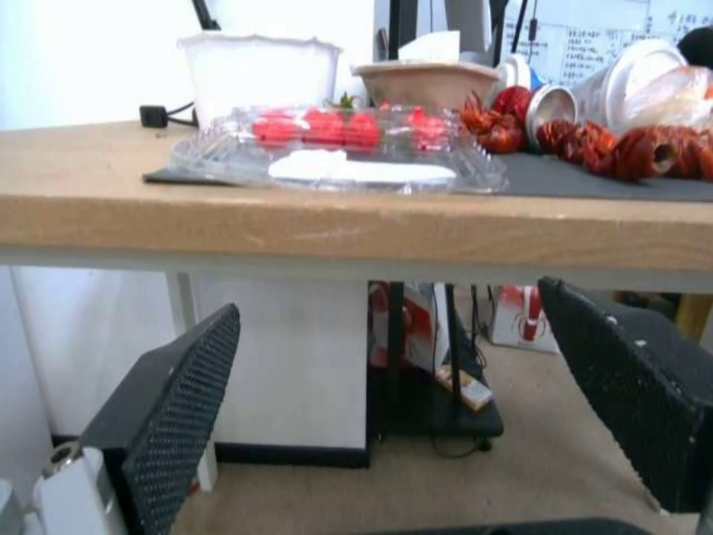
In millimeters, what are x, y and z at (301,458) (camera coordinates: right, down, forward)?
(-166, 396, 1030)

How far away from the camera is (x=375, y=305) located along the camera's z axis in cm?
116.5

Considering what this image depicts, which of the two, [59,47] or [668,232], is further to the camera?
[59,47]

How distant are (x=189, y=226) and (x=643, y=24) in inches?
124.00

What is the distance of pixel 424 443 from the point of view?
112.2 cm

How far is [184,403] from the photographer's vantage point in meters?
0.08

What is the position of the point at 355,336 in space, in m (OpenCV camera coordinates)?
(-0.012, 0.123, 0.935)

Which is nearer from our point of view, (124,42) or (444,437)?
(124,42)

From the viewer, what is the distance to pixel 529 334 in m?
1.54

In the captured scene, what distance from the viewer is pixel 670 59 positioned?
0.36 metres

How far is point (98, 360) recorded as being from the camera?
3.183 ft

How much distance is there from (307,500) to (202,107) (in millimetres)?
789

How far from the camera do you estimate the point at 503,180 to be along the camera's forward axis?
0.20 m

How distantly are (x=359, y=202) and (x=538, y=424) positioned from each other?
1.25m

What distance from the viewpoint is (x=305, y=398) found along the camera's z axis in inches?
38.90

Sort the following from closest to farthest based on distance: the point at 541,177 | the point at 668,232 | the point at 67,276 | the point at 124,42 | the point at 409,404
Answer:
the point at 668,232
the point at 541,177
the point at 124,42
the point at 67,276
the point at 409,404

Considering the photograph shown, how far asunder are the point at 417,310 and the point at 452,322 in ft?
0.35

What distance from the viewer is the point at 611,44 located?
2.38m

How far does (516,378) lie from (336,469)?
78.0cm

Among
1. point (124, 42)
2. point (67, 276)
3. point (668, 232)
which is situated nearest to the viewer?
point (668, 232)

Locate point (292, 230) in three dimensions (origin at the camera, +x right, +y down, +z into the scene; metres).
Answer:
(-0.035, -0.016, 0.188)

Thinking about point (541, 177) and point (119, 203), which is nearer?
point (119, 203)

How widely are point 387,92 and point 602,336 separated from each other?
0.39m
